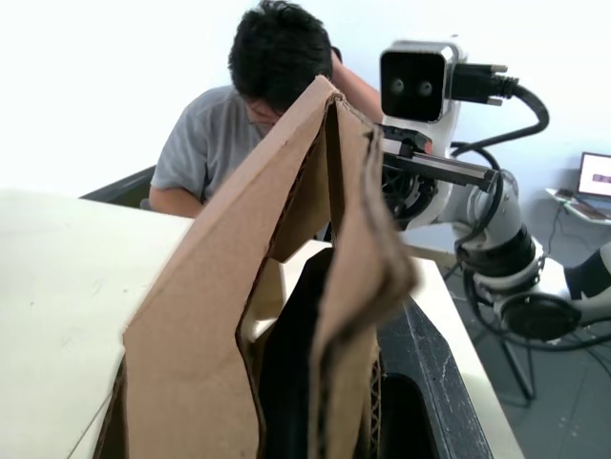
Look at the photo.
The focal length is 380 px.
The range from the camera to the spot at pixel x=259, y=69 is 0.785 m.
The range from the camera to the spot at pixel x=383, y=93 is 0.241 m.
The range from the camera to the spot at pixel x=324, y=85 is 0.076 m.
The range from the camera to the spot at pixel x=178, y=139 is 0.903 m.
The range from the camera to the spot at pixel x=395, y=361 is 0.064 m.
